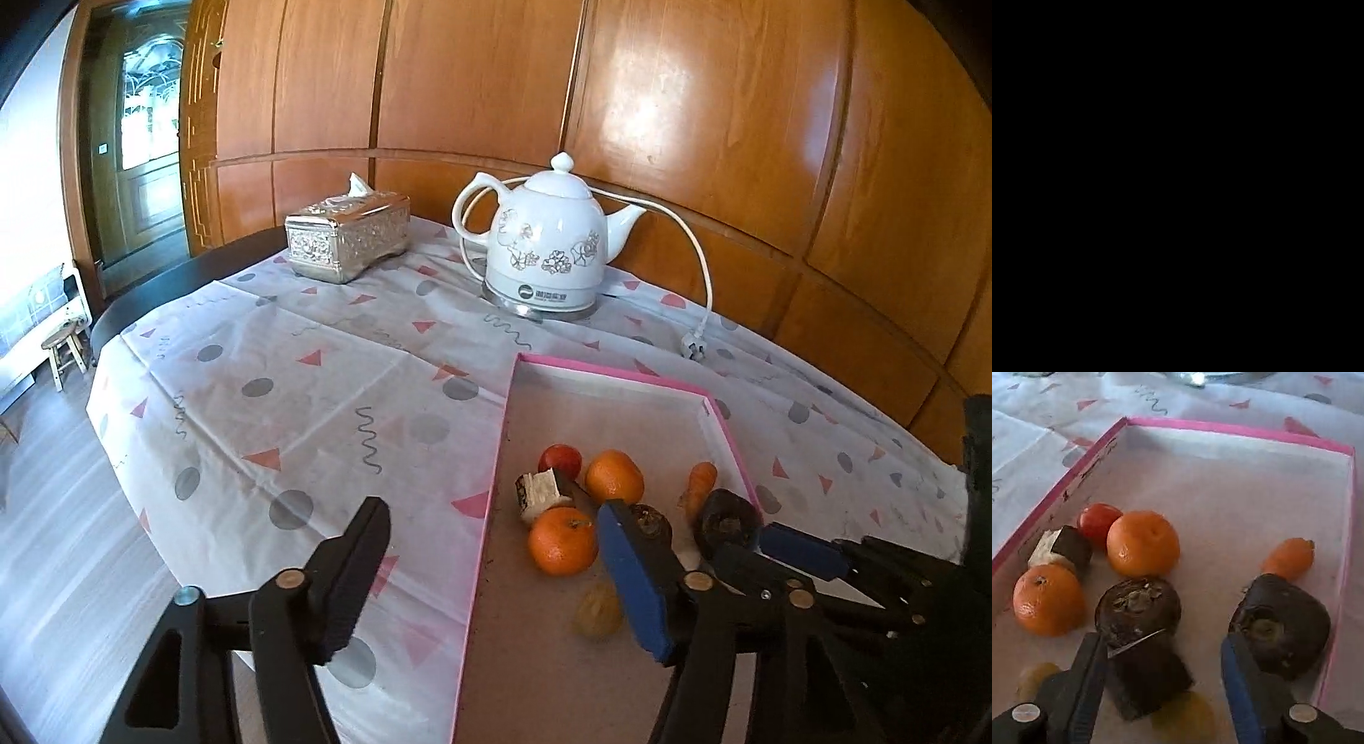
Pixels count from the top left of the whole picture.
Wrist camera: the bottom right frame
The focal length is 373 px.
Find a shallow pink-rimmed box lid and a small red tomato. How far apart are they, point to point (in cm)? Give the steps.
Shallow pink-rimmed box lid: pixel (1349, 508), depth ≈ 20.4 cm
Small red tomato: pixel (1100, 521), depth ≈ 22.0 cm
Difference in the image plane ≈ 15.0 cm
Depth difference = 22.0 − 20.4 = 1.6 cm
Total distance = √(difference in the image plane² + depth difference²) = √(15.0² + 1.6²) = 15.1 cm
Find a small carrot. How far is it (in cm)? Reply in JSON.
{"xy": [1287, 558], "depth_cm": 18.9}
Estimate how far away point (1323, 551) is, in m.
0.207
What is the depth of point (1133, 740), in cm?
15.4
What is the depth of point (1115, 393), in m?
0.395
